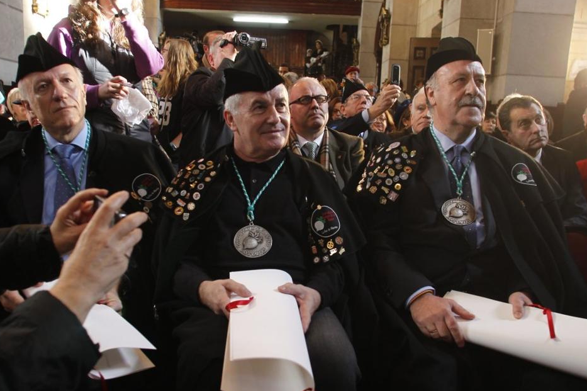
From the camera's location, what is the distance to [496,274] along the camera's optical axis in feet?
7.46

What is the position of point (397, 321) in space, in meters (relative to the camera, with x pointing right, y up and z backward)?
(0.44, -0.53, -2.07)

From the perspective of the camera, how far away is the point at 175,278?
6.80 feet

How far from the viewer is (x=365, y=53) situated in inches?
561

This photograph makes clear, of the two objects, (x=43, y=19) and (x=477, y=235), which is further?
(x=43, y=19)

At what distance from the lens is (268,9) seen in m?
15.7

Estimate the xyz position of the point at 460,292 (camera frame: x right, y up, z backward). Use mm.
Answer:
(715, -417, -2116)

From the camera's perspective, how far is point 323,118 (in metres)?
3.50

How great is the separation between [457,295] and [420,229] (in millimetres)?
358

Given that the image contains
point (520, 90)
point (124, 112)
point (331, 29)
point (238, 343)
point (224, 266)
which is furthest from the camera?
point (331, 29)

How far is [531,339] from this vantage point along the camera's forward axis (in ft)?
5.57

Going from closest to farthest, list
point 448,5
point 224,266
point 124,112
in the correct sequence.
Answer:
point 224,266 < point 124,112 < point 448,5

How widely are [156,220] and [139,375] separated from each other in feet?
2.38

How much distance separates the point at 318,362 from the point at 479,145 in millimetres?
1332

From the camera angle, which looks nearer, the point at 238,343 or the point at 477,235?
the point at 238,343

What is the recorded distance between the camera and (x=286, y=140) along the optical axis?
2318mm

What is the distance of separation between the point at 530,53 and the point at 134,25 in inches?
217

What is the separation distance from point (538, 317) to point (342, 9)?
601 inches

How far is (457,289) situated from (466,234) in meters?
0.25

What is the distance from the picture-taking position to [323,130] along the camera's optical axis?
3571mm

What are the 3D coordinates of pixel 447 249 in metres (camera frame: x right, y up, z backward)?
(0.70, -0.25, -2.26)

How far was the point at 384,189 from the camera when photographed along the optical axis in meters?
2.35
